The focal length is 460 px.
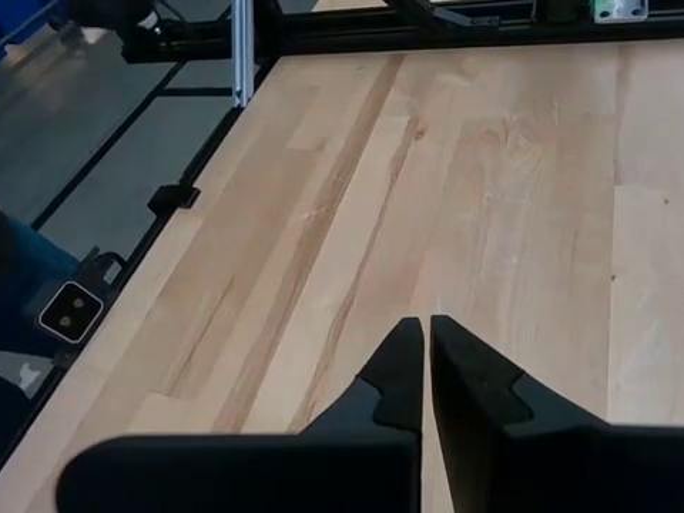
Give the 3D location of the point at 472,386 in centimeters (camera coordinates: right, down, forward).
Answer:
(2.0, 2.0, 6.9)

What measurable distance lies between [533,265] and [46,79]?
11.248 feet

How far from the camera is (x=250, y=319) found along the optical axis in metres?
0.388

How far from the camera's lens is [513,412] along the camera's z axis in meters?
0.061

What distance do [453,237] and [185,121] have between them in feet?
6.865

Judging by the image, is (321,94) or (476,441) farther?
(321,94)

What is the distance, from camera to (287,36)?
2.060 ft

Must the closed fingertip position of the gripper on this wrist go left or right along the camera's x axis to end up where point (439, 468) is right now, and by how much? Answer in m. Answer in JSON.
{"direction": "right", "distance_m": 0.042}

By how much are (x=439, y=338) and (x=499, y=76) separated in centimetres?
47.5

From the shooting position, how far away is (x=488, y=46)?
52.5 cm

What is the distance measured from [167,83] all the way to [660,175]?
2.563 meters

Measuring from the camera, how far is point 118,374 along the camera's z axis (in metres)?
0.393

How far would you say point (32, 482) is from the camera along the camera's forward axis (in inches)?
14.02

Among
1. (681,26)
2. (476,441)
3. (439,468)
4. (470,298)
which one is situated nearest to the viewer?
(476,441)

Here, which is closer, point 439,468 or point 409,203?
point 439,468

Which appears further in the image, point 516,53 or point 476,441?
point 516,53

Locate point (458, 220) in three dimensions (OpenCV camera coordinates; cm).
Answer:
(10.0, -3.1, 38.9)

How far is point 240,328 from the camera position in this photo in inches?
15.19

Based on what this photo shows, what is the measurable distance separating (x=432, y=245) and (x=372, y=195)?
3.38 inches

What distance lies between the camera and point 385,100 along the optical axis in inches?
20.36

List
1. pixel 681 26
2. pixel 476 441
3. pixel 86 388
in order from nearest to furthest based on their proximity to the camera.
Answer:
pixel 476 441 → pixel 86 388 → pixel 681 26

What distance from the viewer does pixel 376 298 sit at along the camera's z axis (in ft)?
1.197

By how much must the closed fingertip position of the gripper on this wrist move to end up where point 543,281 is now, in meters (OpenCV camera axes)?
(0.132, 0.000, 0.225)

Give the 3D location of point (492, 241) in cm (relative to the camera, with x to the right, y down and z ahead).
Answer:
(12.2, -1.2, 36.6)

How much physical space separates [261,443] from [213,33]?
0.774m

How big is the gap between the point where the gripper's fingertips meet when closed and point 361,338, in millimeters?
244

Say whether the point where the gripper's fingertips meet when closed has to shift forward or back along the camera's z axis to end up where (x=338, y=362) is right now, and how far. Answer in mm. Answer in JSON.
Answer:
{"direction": "forward", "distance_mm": 234}
